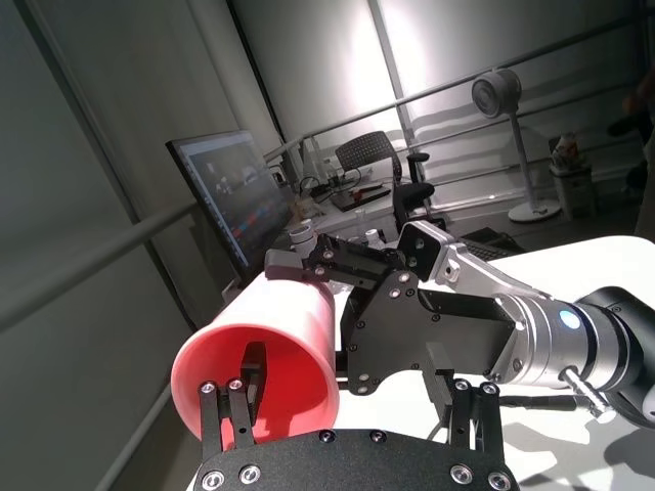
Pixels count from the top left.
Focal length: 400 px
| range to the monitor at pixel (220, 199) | 40.5 inches. |
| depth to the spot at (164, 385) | 47.5 inches. |
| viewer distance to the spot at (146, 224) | 41.1 inches. |
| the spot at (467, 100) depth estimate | 116.4 inches. |
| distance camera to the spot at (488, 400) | 5.3 inches. |
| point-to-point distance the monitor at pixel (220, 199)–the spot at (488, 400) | 37.9 inches. |
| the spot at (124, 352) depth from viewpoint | 42.8 inches. |
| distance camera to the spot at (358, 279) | 8.3 inches. |
